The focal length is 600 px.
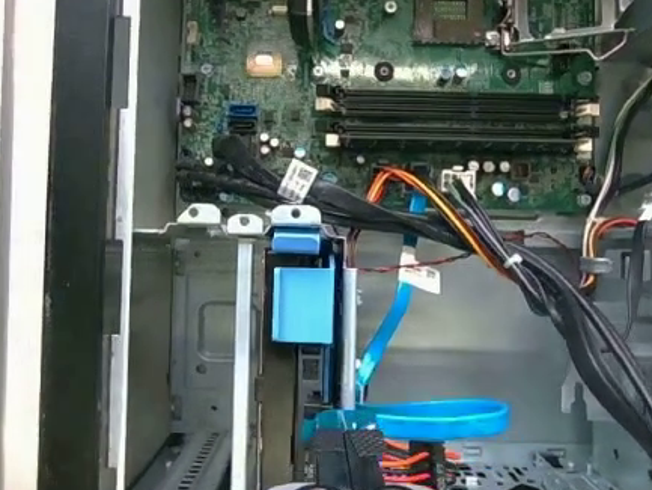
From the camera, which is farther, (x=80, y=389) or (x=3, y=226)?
(x=3, y=226)

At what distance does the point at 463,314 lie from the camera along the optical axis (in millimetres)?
368

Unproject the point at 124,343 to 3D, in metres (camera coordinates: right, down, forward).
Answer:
(-0.068, 0.033, 0.199)

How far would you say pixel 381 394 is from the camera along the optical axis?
1.202 feet

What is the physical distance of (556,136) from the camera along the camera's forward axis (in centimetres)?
34.1

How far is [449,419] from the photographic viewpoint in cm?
20.3

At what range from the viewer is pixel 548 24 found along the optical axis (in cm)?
34.9

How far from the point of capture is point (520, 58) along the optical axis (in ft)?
1.15

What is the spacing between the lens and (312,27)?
31.3 cm

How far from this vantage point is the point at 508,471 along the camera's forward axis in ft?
1.14

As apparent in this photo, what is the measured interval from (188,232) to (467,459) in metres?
0.23

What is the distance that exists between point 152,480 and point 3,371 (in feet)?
0.52

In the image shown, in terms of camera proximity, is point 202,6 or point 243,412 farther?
point 202,6

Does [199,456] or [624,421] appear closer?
[624,421]

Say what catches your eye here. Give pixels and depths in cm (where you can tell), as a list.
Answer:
- blue cable (408,421)
- disk (307,312): 20.9 cm

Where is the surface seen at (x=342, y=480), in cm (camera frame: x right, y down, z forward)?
(0.4, 5.6, 14.4)

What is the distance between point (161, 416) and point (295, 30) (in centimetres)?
22.2

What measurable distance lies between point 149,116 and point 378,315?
0.572ft
